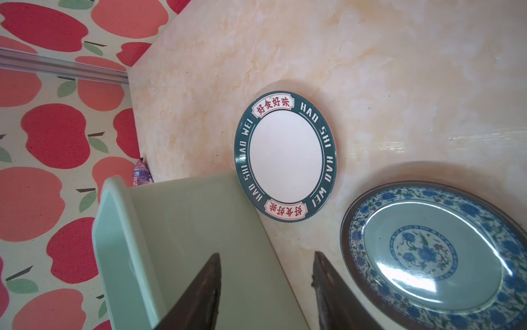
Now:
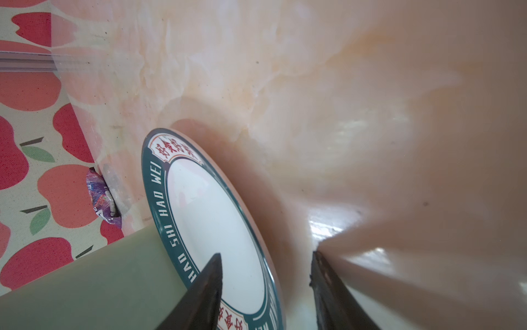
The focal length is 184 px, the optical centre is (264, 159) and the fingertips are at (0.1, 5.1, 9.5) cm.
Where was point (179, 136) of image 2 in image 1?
[286, 92]
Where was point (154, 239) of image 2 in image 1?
[227, 177]
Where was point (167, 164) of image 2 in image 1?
[259, 118]
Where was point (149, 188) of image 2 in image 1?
[238, 139]
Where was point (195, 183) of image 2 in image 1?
[277, 126]
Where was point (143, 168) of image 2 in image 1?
[238, 125]
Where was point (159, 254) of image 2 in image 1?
[229, 187]
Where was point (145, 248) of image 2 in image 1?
[213, 184]
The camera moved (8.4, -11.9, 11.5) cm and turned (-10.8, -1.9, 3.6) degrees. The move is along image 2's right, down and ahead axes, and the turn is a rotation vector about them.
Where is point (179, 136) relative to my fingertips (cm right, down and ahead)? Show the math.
Match in image 1: (286, 92)
Lens distortion: small
Corrected for the turn = (286, 92) rotated by (10.8, 1.9, -3.6) degrees = (289, 47)
Shift in x = 289 - 179 = 110 px
Pixels from centre = 289 - 264 = 25 px
Depth = (focal length * move right - pixels from centre * move ahead) / shift = (184 * 8.4 - 25 * 11.5) / 110 = (1545.6 - 287.5) / 110 = 1258.1 / 110 = 11.4 cm
Right of the camera = (x - centre x) * depth / focal length = (179 - 264) * 11.4 / 184 = -5.3 cm
Down from the camera = (y - centre y) * depth / focal length = (136 - 159) * 11.4 / 184 = -1.4 cm
From the fingertips = (right, down, depth) - fingertips = (-5.3, -1.4, 11.4) - (0.1, 5.1, 9.5) = (-5.4, -6.5, 1.9) cm
Would closing now pinch that exact spot? no
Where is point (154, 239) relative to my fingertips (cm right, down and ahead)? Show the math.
Match in image 1: (227, 177)
Lens distortion: small
Corrected for the turn = (227, 177) rotated by (10.8, 1.9, -3.6) degrees = (233, 144)
Shift in y = 144 - 239 = -95 px
Pixels from centre = 144 - 159 = -15 px
Depth = (focal length * move down - pixels from centre * move ahead) / shift = (184 * (-11.9) - (-15) * 11.5) / (-95) = (-2189.6 - (-172.5)) / (-95) = -2017.1 / (-95) = 21.2 cm
Right of the camera: about -12.7 cm
Down from the camera: about 8.6 cm
From the fingertips = (right, down, depth) - fingertips = (-12.7, 8.6, 21.2) - (0.1, 5.1, 9.5) = (-12.8, 3.5, 11.7) cm
Would closing now pinch that exact spot? no
